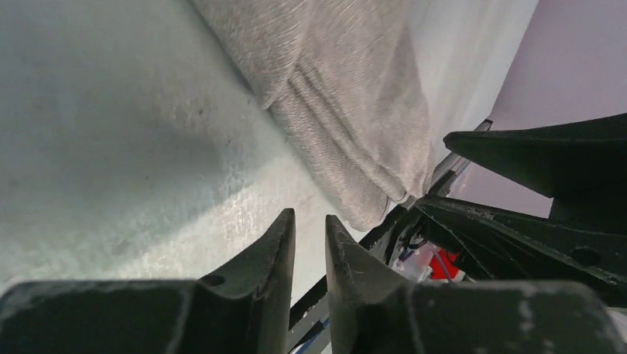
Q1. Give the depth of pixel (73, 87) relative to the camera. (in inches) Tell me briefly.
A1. Pixel (73, 87) is at a depth of 3 in.

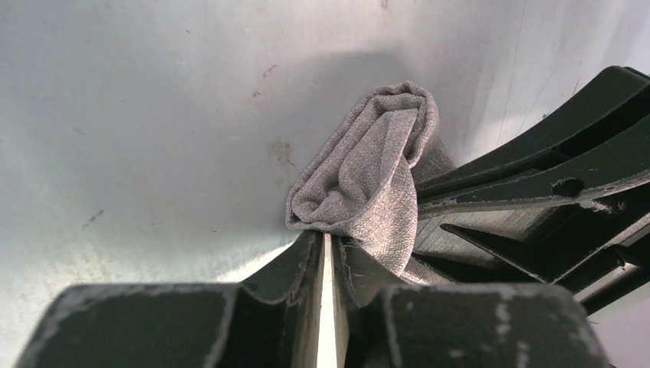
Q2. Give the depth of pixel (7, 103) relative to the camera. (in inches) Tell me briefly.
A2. Pixel (7, 103) is at a depth of 3 in.

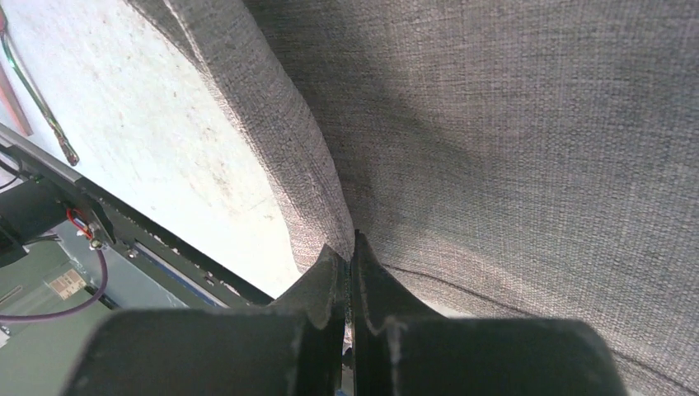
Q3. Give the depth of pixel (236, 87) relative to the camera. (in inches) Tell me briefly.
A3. Pixel (236, 87) is at a depth of 4 in.

